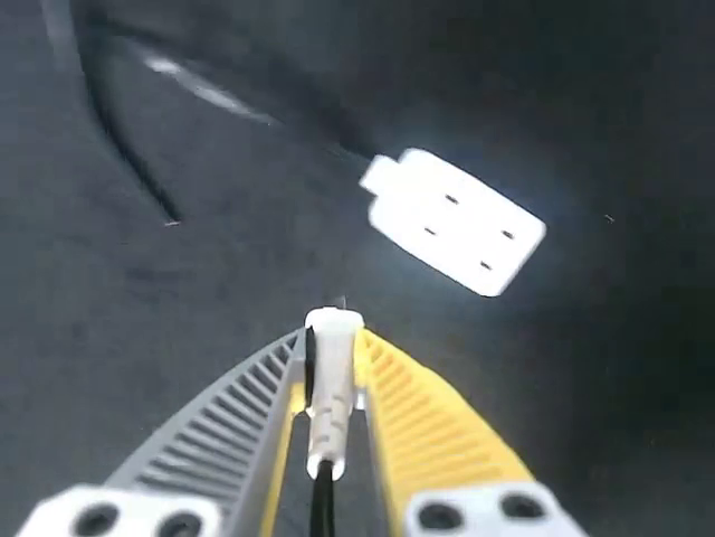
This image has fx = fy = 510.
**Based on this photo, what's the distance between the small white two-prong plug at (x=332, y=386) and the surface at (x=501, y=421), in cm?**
Approx. 10.1 centimetres

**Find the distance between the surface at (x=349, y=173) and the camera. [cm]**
Approx. 17.8 centimetres

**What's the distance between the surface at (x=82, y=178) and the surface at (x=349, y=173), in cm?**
Approx. 9.8 centimetres

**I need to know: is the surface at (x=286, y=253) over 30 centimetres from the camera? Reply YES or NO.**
NO

